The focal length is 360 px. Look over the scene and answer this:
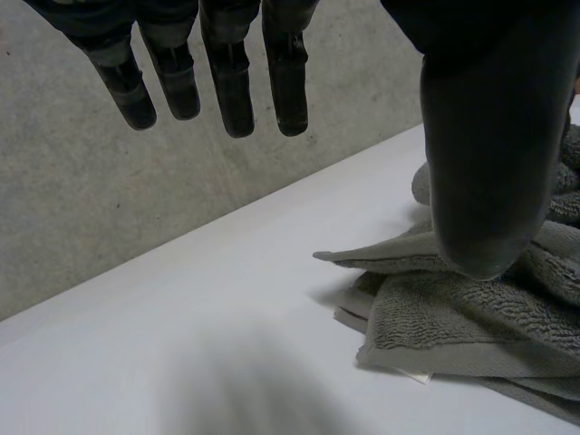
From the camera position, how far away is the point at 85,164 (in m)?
0.608

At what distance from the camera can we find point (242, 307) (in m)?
0.370

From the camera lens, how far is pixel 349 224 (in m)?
0.483

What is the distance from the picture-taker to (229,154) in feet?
2.367

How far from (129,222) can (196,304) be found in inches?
12.76

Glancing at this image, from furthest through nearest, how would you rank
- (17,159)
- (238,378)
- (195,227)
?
(195,227), (17,159), (238,378)

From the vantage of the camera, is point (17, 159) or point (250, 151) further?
point (250, 151)

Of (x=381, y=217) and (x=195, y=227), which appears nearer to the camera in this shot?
(x=381, y=217)

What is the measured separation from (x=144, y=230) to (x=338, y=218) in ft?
1.247

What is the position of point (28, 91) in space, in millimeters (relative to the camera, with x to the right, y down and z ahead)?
(-414, -203, 556)

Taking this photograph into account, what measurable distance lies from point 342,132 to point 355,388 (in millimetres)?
686

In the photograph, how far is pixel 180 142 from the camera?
2.212 feet

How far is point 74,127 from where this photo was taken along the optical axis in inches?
23.28

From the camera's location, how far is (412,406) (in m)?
0.209

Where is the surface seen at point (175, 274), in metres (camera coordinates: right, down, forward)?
(-0.169, 0.078, 0.518)

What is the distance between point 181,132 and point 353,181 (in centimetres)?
33.7

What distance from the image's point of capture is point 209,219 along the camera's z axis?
72.2 cm

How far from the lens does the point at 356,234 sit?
1.465 feet

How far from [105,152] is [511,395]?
65.2 centimetres

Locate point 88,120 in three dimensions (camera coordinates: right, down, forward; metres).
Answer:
(-0.343, -0.170, 0.599)

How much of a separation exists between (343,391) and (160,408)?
0.482 ft

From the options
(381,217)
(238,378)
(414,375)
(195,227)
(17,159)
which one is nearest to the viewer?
(414,375)

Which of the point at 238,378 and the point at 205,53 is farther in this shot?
the point at 205,53
